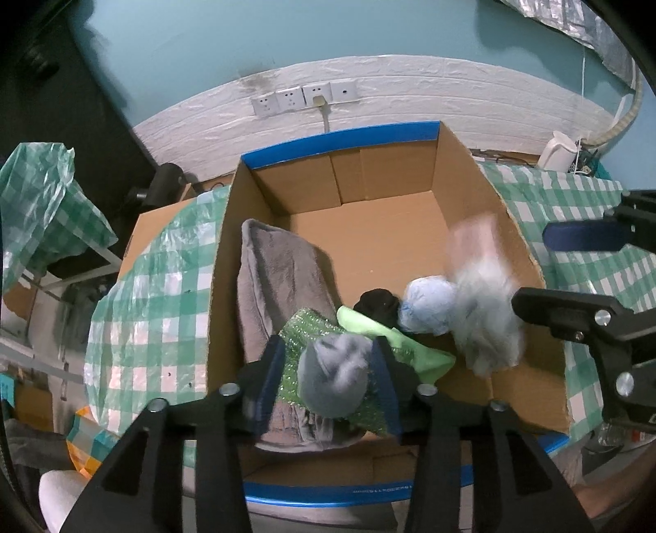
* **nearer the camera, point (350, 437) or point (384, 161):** point (350, 437)
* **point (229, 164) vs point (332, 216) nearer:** point (332, 216)
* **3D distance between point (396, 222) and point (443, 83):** 67.2 cm
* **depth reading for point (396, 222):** 29.5 cm
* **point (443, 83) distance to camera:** 55.7 cm
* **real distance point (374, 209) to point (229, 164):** 80.4 cm
